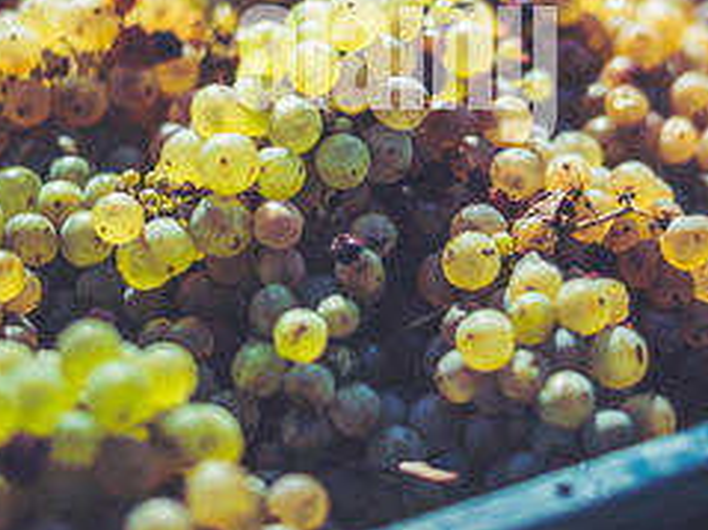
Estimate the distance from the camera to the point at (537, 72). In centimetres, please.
38.4 cm
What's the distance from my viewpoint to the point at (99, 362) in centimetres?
29.7 cm
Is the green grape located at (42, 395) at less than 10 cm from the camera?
no
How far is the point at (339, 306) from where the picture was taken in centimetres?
32.7 cm
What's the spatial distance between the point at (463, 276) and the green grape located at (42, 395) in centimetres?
8.6 cm
